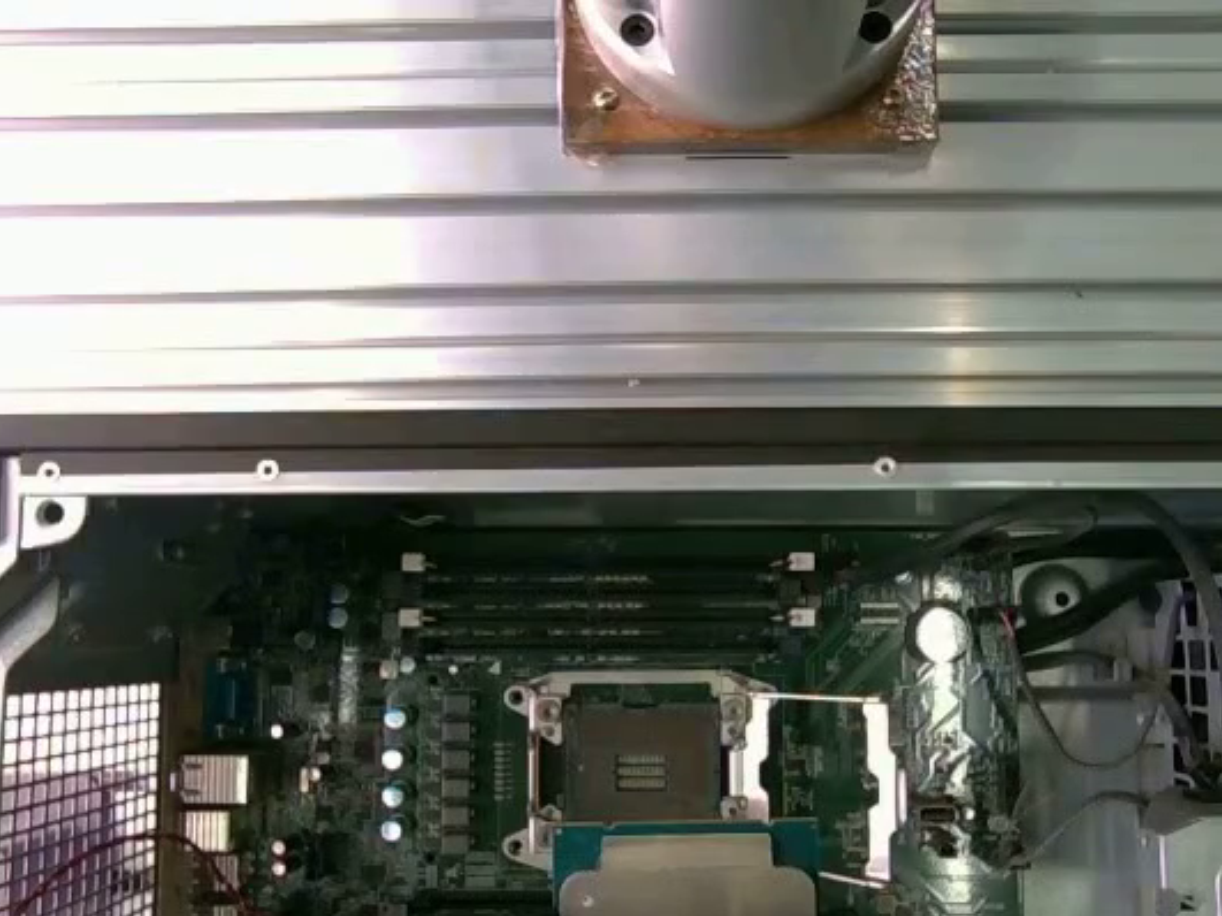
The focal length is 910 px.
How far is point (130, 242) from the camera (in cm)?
38.4
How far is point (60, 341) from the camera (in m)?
0.38
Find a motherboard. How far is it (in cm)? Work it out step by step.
Pixel: (431, 696)
Opposite edges: (178, 782), (1015, 764)
Span in the image = sqrt((1015 - 178)^2 + (782 - 764)^2) = 837 px
Actual span: about 30.3 cm
Distance = focal length * actual span / span in the image = 910 * 30.3 / 837 = 32.9 cm
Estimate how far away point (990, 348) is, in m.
0.38
